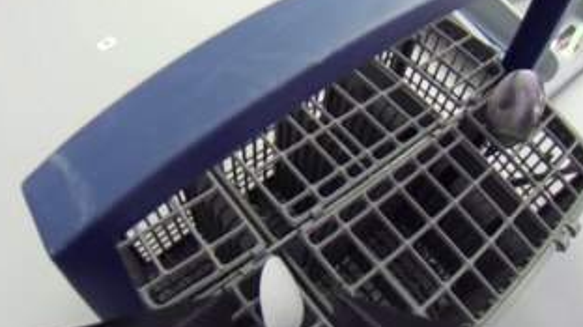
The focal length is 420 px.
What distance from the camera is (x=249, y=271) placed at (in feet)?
0.457

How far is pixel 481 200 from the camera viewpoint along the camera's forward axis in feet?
0.544

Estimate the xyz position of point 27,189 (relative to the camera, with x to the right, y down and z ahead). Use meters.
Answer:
(-0.043, 0.004, 0.060)

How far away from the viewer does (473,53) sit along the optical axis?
214 mm

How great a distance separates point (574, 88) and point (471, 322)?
37.4 cm

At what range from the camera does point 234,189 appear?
0.160 m

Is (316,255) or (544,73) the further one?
(544,73)

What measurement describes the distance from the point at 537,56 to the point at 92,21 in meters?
0.401

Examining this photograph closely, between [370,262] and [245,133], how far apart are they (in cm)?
10.1

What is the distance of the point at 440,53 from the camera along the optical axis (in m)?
0.211

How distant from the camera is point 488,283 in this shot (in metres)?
0.149

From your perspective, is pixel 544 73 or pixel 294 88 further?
pixel 544 73

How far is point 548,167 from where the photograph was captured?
175mm

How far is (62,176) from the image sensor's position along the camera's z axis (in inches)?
2.37

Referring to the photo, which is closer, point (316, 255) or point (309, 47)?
point (309, 47)

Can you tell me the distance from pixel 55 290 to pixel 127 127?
0.245 m

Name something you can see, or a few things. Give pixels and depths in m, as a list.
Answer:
- blue handle (311, 36): 0.068 m

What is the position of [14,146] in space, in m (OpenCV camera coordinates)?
(-0.236, -0.018, 0.306)
